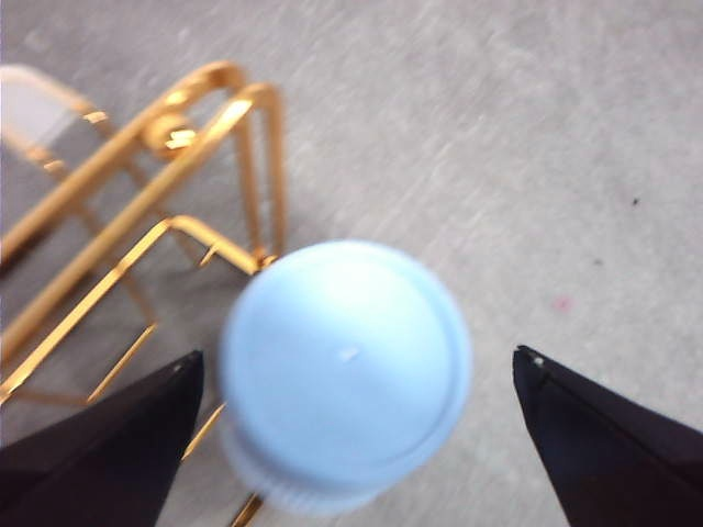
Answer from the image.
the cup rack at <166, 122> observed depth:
0.168 m.
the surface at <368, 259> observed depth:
0.119 m.
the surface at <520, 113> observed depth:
0.328 m.
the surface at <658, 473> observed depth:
0.080 m.
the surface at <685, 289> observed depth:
0.299 m.
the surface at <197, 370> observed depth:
0.125 m.
